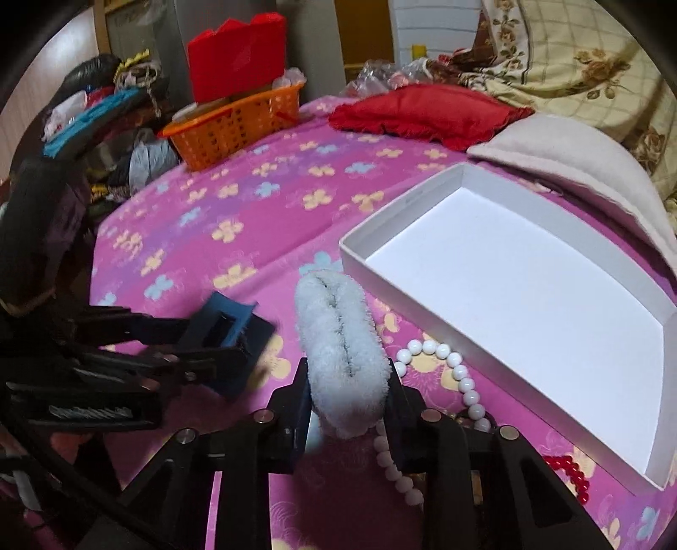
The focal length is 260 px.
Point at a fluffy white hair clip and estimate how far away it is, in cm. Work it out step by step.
Location: (339, 343)
Endpoints: (307, 359), (381, 343)
Apparent span = sqrt((381 - 307)**2 + (359 - 343)**2) = 76 px
Physical span ~ 3.0 cm
Distance = focal length * physical span / apparent span = 260 * 3.0 / 76 = 10.3 cm
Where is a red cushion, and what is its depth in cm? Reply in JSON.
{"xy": [423, 110], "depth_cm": 37.2}
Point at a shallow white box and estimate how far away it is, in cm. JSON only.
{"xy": [508, 305], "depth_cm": 17.1}
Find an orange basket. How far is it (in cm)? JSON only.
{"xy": [237, 127], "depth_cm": 40.5}
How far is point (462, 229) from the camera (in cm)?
22.8
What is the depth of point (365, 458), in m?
0.125
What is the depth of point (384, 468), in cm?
12.0
